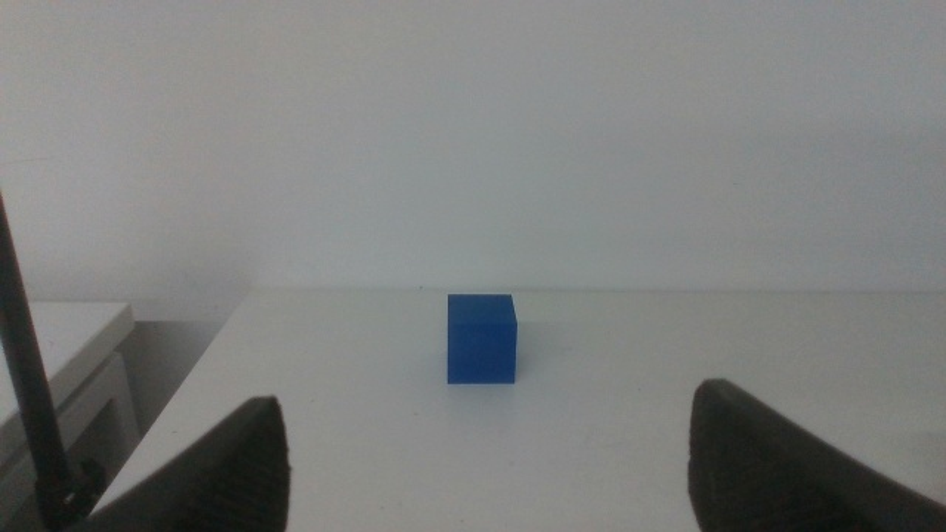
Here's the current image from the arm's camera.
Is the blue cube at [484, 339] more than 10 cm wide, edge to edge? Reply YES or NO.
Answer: NO.
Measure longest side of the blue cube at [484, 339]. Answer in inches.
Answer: Approximately 2.7 in.
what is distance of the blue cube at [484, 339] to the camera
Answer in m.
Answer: Approximately 0.478 m.
